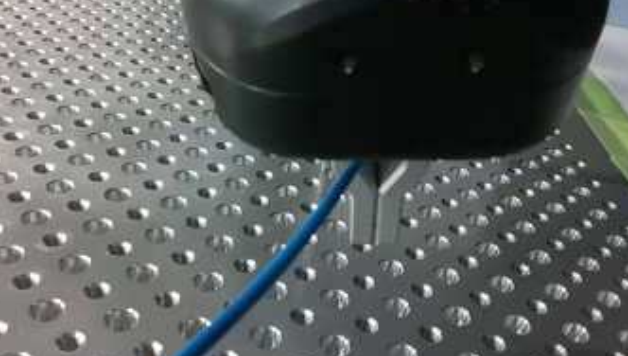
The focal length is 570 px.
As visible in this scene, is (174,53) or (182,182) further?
(174,53)

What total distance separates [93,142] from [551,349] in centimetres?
18.9

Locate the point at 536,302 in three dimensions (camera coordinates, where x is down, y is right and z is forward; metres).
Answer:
(0.043, 0.077, 0.196)

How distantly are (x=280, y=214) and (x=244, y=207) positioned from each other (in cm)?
1.4

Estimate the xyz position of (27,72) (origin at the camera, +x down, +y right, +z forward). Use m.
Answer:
(-0.051, -0.140, 0.288)

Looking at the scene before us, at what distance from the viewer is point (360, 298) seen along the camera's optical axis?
183 mm

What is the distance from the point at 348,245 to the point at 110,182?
91 millimetres

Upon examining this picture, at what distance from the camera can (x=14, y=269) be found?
6.70 inches

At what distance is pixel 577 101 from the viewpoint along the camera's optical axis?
387mm

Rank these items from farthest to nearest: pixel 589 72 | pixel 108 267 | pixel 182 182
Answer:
1. pixel 589 72
2. pixel 182 182
3. pixel 108 267

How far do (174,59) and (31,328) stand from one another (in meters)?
0.211

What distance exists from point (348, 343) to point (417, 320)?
0.026 meters

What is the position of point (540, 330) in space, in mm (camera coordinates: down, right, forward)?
(49, 73, 183)

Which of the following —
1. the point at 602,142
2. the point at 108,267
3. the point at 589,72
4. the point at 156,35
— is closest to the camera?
the point at 108,267

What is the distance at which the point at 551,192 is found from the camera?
0.268 m

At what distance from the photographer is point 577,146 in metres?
0.320

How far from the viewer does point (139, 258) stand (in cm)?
18.2

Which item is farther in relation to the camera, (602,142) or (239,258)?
(602,142)

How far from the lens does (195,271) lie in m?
0.181

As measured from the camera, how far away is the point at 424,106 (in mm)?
82

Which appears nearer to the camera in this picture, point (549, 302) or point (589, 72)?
point (549, 302)

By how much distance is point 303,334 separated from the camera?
16.5cm

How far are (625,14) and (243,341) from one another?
2.481 feet
